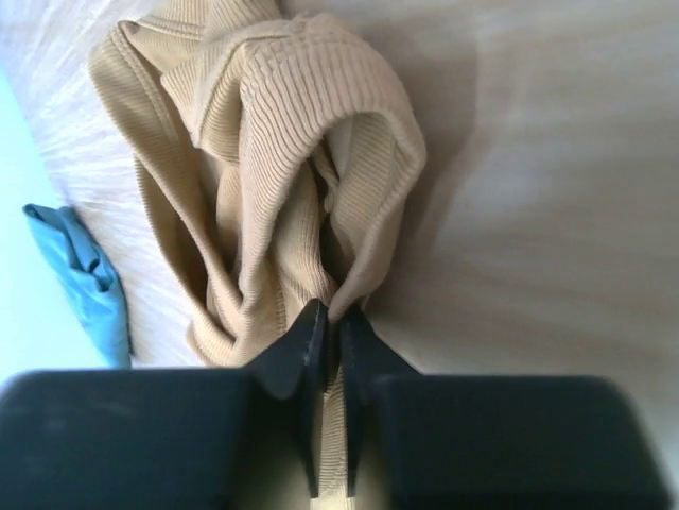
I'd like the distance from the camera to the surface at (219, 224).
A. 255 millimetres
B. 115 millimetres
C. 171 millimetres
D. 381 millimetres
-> C.
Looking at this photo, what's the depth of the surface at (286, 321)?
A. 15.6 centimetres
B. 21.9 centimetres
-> A.
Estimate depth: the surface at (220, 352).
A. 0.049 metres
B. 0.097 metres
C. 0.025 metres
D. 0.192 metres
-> D.
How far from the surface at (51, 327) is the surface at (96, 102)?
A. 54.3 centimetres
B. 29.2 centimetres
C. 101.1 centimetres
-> A.
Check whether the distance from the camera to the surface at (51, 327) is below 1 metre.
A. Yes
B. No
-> A.
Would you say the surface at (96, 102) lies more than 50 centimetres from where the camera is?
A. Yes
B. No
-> B.
